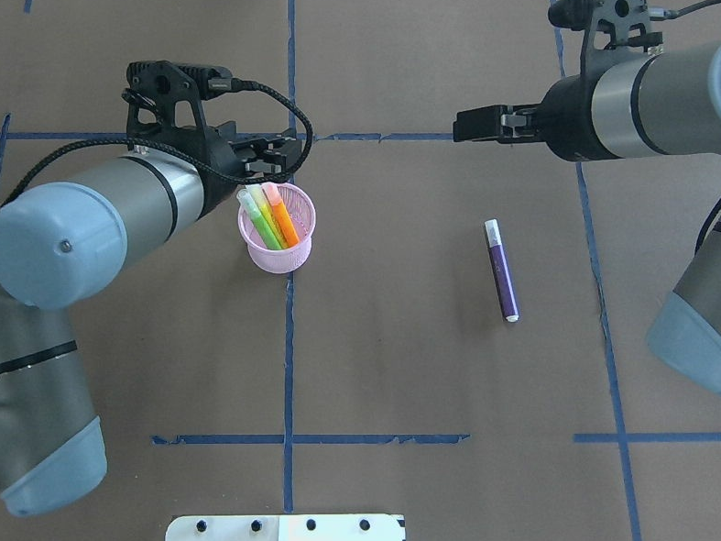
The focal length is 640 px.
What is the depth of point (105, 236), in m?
0.405
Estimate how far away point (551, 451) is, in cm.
75.6
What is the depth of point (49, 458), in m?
0.448
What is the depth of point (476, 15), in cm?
97.6
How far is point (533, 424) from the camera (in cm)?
76.6
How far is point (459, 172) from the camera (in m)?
0.884
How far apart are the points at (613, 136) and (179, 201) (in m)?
0.335
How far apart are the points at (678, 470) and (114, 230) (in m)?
0.715
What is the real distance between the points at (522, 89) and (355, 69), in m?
0.245
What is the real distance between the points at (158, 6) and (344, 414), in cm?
65.2
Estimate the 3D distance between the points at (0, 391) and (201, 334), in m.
0.362
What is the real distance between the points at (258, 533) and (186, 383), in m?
0.187
